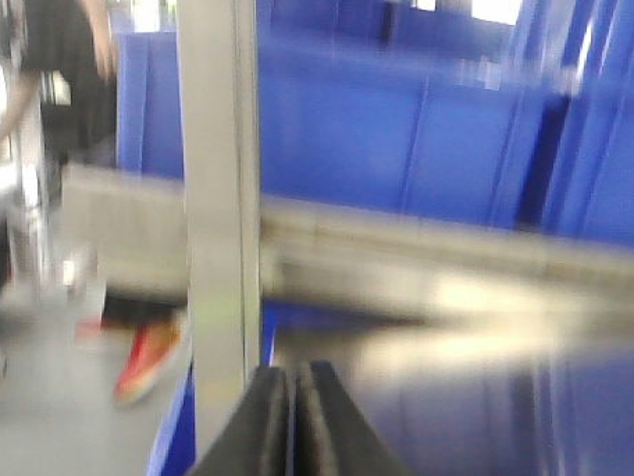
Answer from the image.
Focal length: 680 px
Q1. If you measured from the camera, would the spot at pixel (77,187) or the spot at pixel (43,377) be closer?
A1. The spot at pixel (77,187), by the look of it.

Q2. What distance is the spot at pixel (544,109) from the camera at? Roughly is fine.
A2. About 719 mm.

Q3. In this picture, how far from the camera is the spot at pixel (453,270)? Roughly is fine.
A3. It's roughly 644 mm from the lens.

